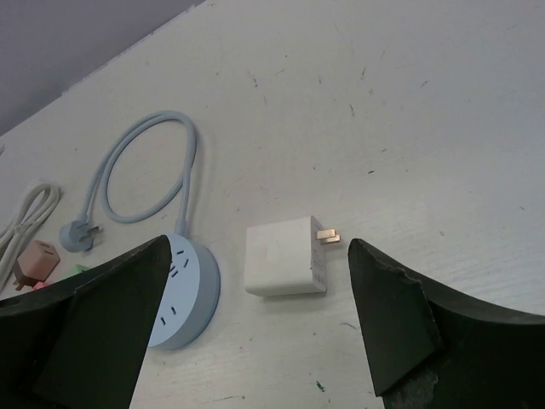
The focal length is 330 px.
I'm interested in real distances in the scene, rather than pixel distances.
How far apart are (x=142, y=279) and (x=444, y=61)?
295 millimetres

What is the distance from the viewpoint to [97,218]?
420mm

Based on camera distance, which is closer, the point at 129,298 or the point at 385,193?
the point at 129,298

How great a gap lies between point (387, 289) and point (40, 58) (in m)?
0.707

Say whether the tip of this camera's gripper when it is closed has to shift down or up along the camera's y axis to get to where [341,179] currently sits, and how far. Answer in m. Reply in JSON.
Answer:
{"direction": "up", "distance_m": 0.042}

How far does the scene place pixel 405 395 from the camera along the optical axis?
0.088 metres

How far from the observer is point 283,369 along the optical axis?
0.244m

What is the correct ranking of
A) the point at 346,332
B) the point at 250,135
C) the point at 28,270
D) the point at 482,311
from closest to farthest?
the point at 482,311 < the point at 346,332 < the point at 250,135 < the point at 28,270

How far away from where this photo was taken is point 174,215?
359mm

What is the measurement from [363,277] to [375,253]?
12 millimetres

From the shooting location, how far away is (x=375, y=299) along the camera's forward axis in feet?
0.370

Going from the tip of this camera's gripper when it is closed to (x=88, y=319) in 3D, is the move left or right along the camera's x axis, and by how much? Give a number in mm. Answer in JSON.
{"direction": "left", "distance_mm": 41}

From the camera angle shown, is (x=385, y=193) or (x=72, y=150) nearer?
(x=385, y=193)

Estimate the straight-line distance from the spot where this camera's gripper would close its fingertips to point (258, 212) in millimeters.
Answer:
161

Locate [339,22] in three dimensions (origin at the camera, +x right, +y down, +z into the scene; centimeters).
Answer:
(7.3, -20.3, 36.0)

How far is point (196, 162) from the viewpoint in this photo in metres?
0.376

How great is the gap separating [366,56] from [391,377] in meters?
0.307

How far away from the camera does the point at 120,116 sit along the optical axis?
1.620 feet

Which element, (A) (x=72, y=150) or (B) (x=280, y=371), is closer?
(B) (x=280, y=371)

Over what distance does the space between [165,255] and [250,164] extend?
0.204 metres

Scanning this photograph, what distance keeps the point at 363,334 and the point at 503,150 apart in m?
0.189

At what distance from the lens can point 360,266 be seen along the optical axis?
0.431ft

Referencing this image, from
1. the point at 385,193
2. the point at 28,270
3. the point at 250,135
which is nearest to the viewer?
the point at 385,193

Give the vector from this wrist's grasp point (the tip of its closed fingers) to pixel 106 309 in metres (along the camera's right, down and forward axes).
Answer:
(-0.041, 0.012, -0.056)

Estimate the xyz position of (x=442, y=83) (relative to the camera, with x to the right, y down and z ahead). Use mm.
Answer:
(141, -104, 275)

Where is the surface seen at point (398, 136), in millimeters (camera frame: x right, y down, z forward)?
(104, -60, 275)

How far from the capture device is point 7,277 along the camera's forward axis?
46.1 centimetres
